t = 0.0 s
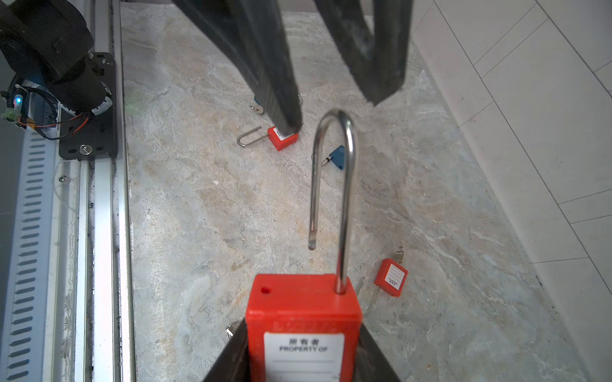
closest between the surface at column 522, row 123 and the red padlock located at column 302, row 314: red padlock located at column 302, row 314
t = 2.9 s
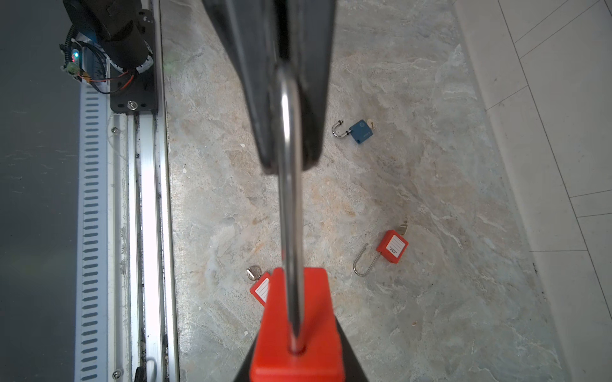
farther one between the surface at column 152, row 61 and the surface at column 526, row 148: surface at column 526, row 148
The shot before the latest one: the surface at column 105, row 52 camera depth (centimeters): 41
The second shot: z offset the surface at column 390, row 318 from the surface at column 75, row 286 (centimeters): 8
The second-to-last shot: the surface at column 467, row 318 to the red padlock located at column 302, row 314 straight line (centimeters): 47
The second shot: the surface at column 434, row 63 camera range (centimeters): 53
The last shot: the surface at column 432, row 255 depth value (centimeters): 43
